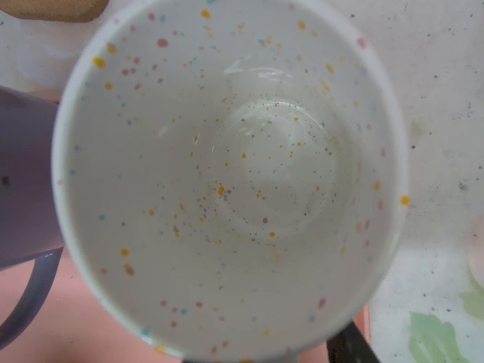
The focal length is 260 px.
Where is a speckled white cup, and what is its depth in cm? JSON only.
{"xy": [232, 156], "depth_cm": 14.1}
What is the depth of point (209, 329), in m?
0.068
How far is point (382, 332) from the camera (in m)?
0.149
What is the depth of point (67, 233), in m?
0.067
